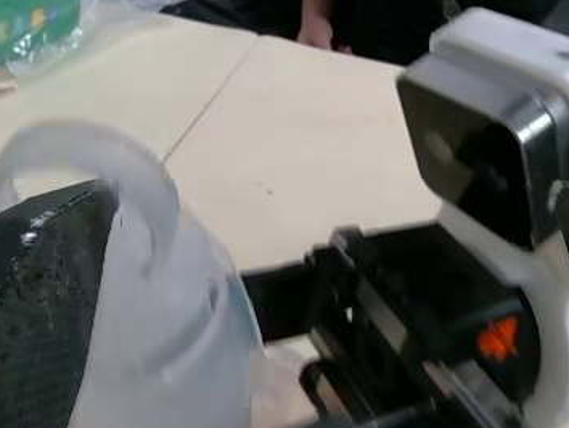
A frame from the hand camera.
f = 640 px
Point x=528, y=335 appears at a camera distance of 16 centimetres.
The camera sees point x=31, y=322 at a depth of 7 centimetres.
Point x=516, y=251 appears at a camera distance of 16 centimetres.
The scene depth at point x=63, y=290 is 8 centimetres.
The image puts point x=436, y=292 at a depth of 16 centimetres.
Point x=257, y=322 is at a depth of 17 centimetres.
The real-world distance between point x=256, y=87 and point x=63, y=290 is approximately 52 centimetres.
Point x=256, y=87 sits 58 centimetres from the camera.
